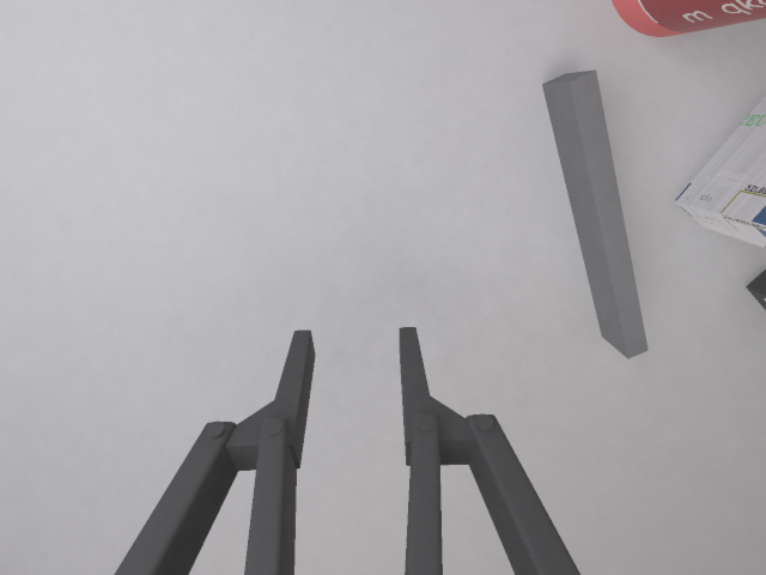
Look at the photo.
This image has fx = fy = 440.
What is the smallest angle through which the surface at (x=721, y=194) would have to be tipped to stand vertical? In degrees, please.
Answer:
0 deg
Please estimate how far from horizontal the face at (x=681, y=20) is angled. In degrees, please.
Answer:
90 deg
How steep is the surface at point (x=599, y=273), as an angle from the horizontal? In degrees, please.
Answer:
90 deg
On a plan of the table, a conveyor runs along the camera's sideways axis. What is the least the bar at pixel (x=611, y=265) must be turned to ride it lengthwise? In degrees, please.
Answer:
67 deg
